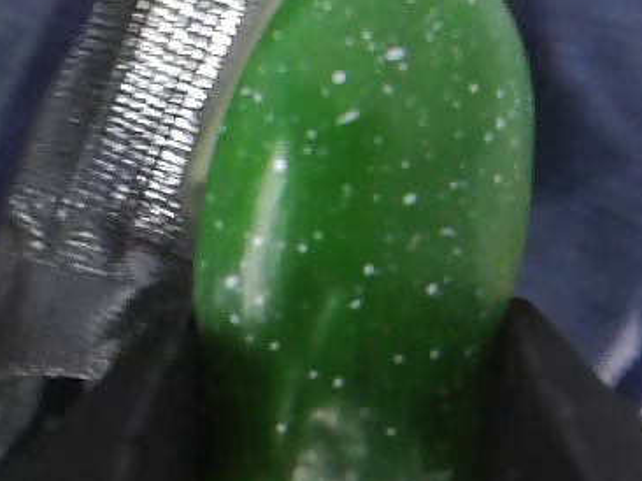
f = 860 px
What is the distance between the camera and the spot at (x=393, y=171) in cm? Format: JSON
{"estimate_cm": 9.9}
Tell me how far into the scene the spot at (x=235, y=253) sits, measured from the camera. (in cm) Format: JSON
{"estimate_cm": 10.4}
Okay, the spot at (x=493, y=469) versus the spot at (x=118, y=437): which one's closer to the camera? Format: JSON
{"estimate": "spot at (x=118, y=437)"}
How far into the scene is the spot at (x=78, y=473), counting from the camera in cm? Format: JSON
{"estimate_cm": 7.9}
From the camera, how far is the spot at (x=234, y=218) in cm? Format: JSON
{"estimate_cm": 10.4}
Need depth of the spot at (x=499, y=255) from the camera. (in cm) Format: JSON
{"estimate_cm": 10.7}
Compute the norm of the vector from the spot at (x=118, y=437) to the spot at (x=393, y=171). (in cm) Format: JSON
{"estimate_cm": 4.1}
